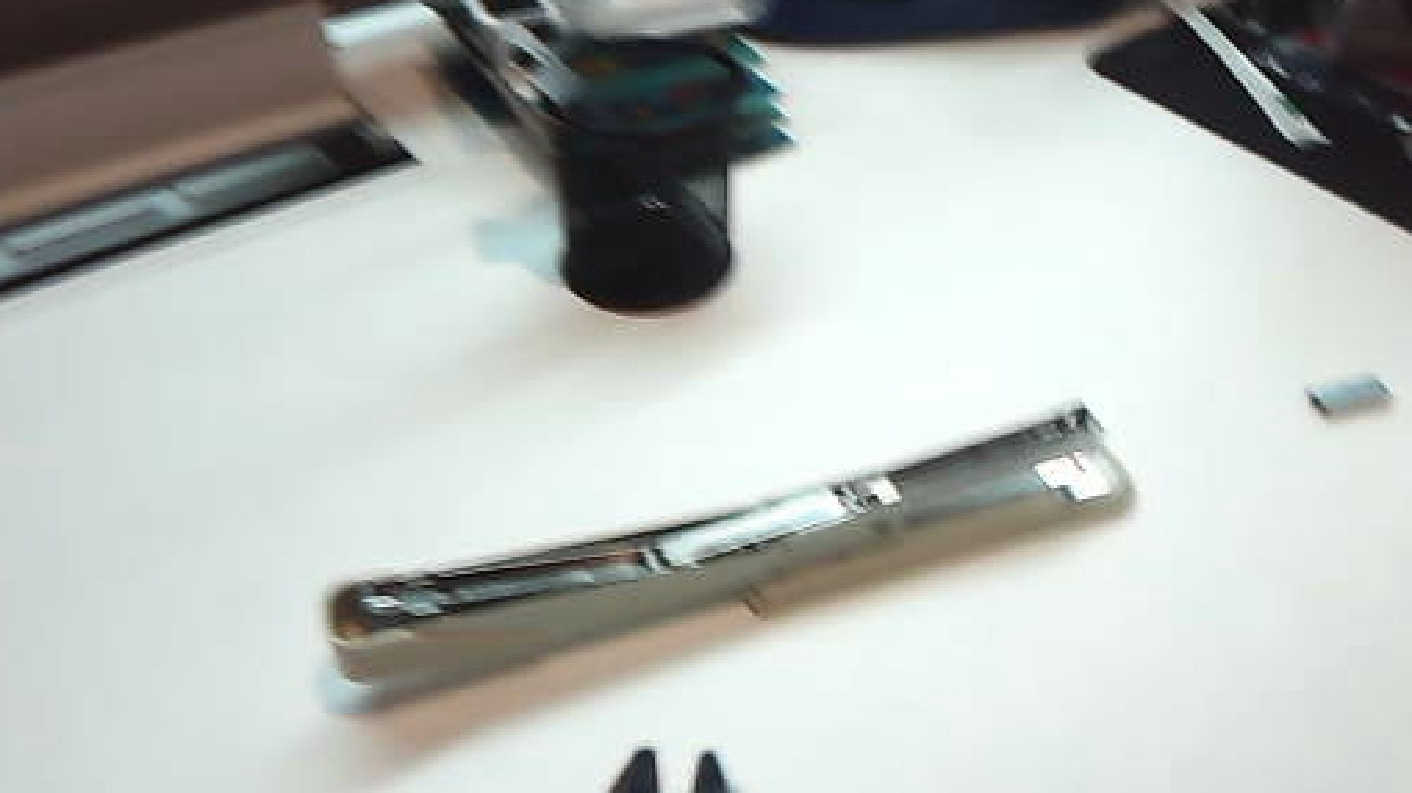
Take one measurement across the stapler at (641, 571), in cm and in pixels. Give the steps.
Real span ≈ 27.6 cm
Edge pixels: (335, 653), (1104, 449)
Span in pixels = sqrt((1104 - 335)^2 + (653 - 449)^2) = 796 px
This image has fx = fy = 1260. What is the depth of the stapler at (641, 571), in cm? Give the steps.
Distance = focal length * real span / span in pixels = 1260 * 27.6 / 796 = 43.7 cm
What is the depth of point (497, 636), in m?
0.402
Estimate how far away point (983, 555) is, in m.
0.465
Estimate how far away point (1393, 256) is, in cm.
62.4
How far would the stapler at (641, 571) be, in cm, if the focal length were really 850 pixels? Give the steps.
Distance = focal length * real span / span in pixels = 850 * 27.6 / 796 = 29.5 cm
